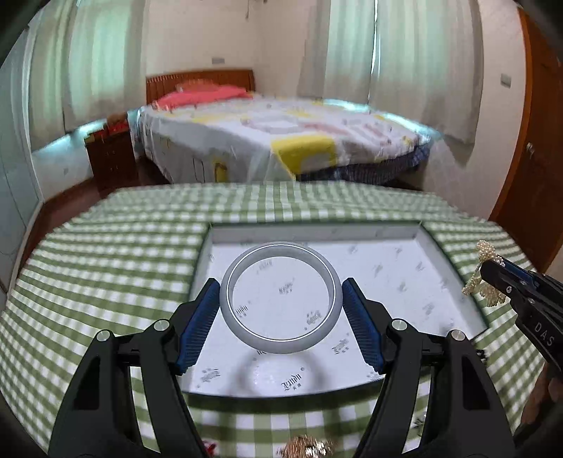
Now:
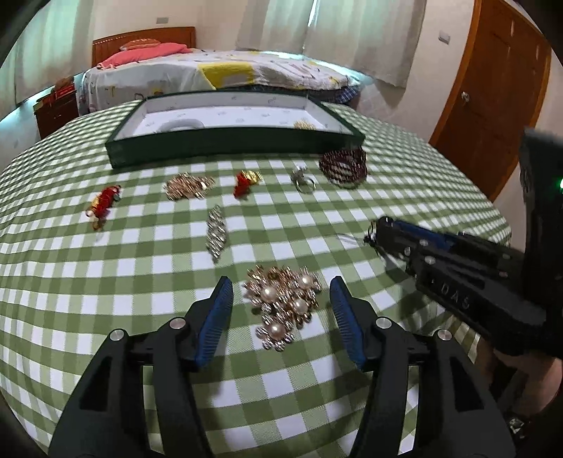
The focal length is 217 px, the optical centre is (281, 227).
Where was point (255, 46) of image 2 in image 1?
[318, 94]
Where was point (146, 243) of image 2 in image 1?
out of view
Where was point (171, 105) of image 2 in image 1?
[247, 237]
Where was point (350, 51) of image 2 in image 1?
[417, 102]
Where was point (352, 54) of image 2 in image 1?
[420, 106]
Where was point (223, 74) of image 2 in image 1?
[302, 156]
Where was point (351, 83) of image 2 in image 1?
[421, 141]
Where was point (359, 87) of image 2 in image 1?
[429, 144]
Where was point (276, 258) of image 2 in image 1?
out of view
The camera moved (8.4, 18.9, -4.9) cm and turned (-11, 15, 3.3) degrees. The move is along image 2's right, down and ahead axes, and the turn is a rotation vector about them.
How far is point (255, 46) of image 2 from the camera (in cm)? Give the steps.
Same point in image 1: (318, 94)
Lens distortion: too large to triangulate
Depth: about 151.4 cm
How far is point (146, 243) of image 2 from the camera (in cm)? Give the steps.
Same point in image 1: out of view, so can't triangulate
Depth: about 13.5 cm
